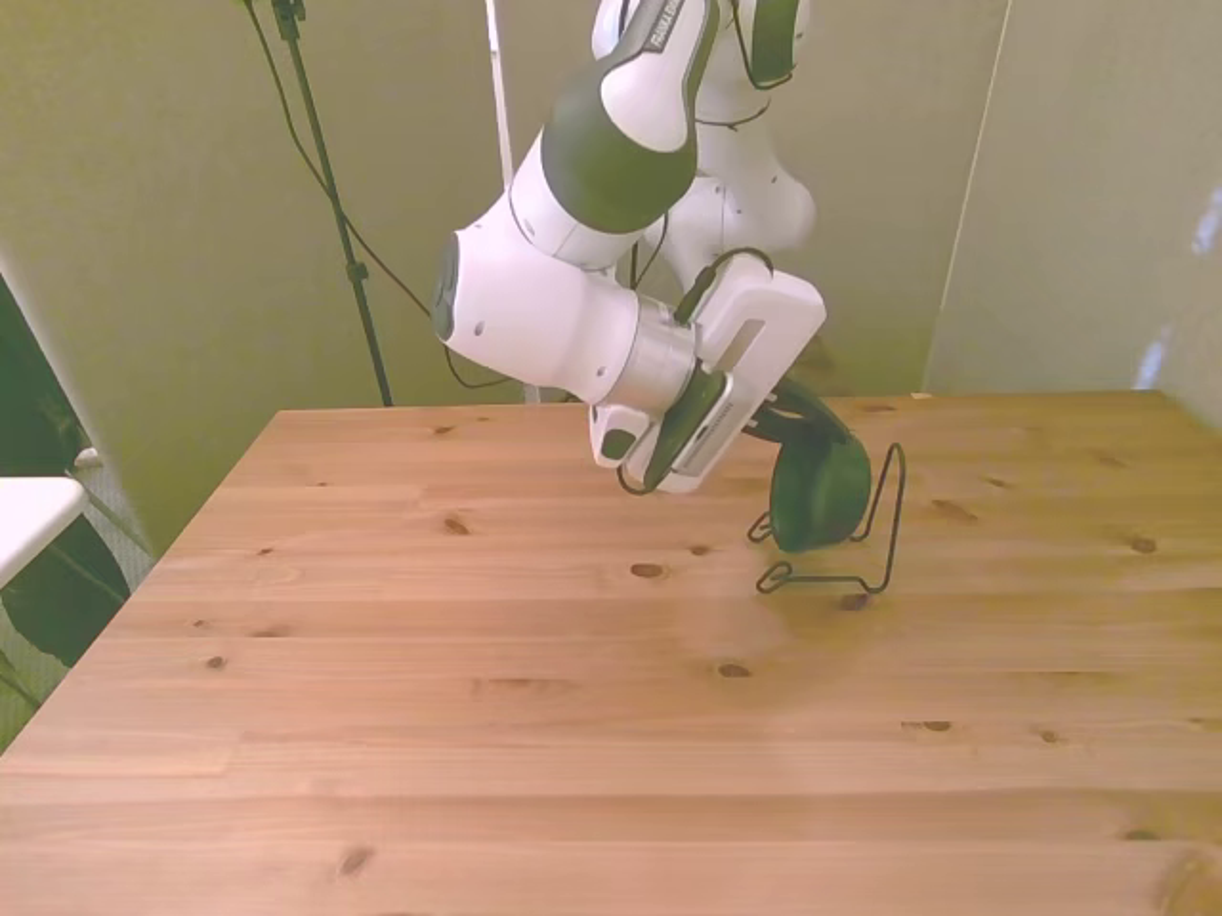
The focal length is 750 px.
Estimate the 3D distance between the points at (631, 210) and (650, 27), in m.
0.138
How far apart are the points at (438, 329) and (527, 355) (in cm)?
6.5
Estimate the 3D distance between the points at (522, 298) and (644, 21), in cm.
20.4
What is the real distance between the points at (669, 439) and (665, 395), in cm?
7.3
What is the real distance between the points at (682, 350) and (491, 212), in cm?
16.3
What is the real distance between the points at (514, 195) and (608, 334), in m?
0.120
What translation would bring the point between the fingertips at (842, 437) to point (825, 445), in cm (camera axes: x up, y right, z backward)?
-0.7, -1.7, 1.0
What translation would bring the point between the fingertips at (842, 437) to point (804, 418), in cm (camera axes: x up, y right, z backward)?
1.4, -4.0, 3.2
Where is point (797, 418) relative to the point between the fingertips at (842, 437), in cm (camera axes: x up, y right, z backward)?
1.4, -4.6, 3.3
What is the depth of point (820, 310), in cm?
52.2
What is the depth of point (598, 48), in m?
0.629
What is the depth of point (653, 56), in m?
0.485
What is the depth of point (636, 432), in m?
0.559
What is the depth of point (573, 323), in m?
0.491
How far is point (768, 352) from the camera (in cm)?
54.0
